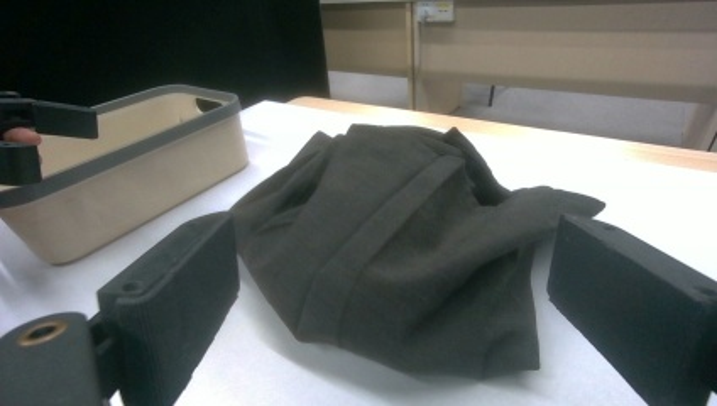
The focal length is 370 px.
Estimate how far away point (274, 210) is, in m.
0.309
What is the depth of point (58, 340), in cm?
5.3
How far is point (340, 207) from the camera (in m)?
0.268
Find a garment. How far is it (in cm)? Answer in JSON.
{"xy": [398, 235], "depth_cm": 23.8}
